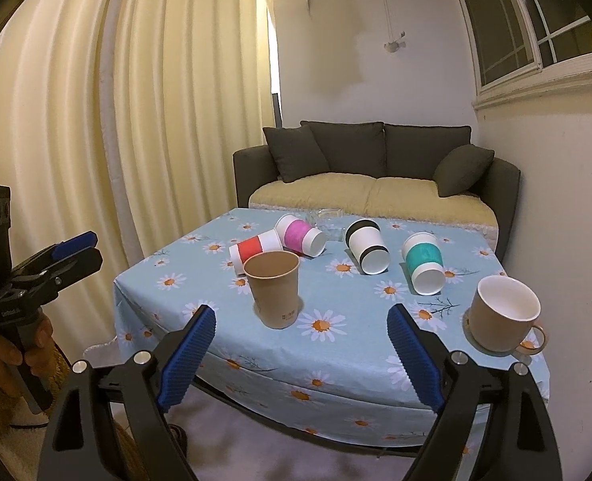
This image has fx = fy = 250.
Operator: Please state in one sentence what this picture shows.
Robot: The picture shows several cups and a mug on a table covered with a light blue daisy-patterned cloth, with gripper jaws in the foreground and a dark sofa behind the table.
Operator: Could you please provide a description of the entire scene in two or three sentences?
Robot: In an indoor room, a table with a light blue floral cloth holds an upright brown cup, a beige mug with a handle, and several white cups with coloured bands lying on their sides. Behind the table is a dark sofa with a yellowish seat and dark cushions, with cream curtains to the left and a window high on the right wall. Black gripper jaws with blue pads appear in the foreground, and a person's hand holding a similar device is partly visible at the left edge.
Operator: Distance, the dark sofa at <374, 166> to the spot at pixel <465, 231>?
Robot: The Euclidean distance from the dark sofa at <374, 166> to the spot at pixel <465, 231> measures 0.930 m.
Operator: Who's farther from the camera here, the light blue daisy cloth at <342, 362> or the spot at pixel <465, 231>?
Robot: Of the light blue daisy cloth at <342, 362> and the spot at pixel <465, 231>, the more distant from the viewpoint is the spot at pixel <465, 231>.
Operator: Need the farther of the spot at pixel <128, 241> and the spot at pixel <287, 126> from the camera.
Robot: Looking at the spot at pixel <128, 241> and the spot at pixel <287, 126>, the one further back is the spot at pixel <287, 126>.
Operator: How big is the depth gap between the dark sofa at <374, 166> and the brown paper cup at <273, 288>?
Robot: Seen from the camera, the dark sofa at <374, 166> lies further off than the brown paper cup at <273, 288> by about 1.104 m.
